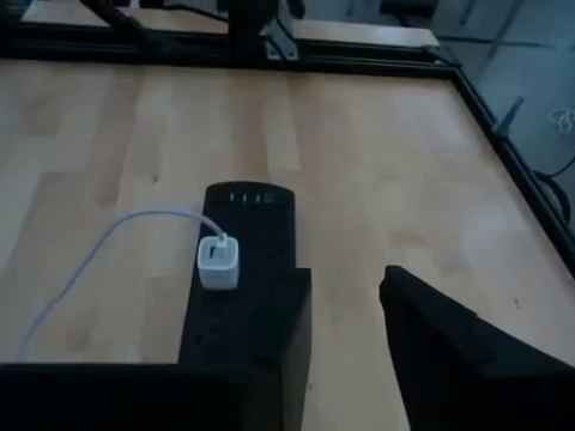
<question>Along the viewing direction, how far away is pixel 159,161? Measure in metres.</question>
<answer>0.485</answer>
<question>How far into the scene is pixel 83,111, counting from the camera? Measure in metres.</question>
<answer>0.525</answer>
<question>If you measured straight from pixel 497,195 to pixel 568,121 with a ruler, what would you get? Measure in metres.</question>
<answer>2.381</answer>
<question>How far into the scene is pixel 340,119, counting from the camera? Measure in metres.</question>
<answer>0.574</answer>
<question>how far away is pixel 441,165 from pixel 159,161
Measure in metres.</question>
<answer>0.376</answer>
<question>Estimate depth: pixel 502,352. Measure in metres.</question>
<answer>0.059</answer>
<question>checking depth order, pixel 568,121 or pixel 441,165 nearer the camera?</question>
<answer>pixel 441,165</answer>
